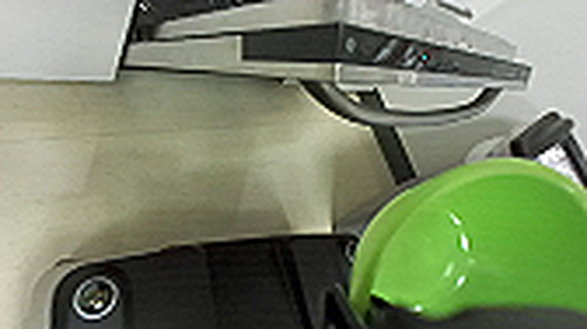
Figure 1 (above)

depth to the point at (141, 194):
0.83 metres
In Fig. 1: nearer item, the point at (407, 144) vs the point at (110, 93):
the point at (110, 93)
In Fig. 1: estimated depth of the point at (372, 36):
0.30 metres
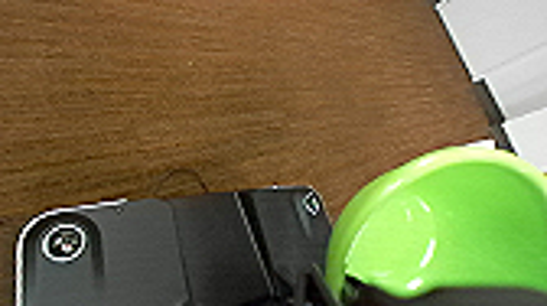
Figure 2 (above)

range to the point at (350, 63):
1.33 metres
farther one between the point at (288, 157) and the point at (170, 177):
the point at (288, 157)
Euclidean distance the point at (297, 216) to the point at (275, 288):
0.19 metres
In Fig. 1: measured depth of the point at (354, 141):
1.40 metres
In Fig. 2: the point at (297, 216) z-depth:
0.76 metres
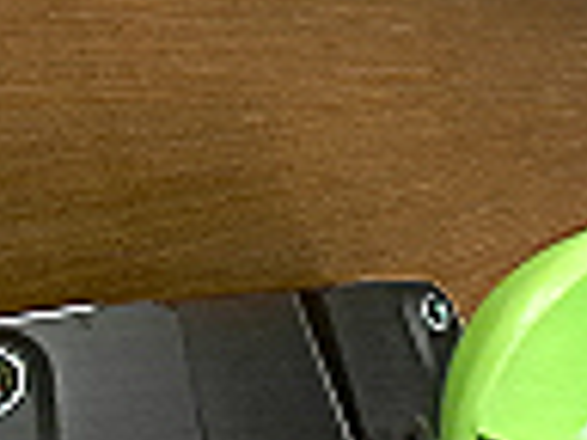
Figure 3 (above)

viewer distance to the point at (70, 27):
0.96 metres
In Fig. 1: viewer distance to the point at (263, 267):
0.68 metres
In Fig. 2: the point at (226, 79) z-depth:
0.98 metres
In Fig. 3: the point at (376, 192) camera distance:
1.01 metres
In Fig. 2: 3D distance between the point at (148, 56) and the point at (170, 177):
0.42 metres
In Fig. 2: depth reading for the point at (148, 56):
0.93 metres
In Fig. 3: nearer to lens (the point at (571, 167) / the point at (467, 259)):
the point at (467, 259)
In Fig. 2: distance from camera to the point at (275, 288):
0.64 metres
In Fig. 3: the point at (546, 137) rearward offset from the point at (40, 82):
0.41 metres
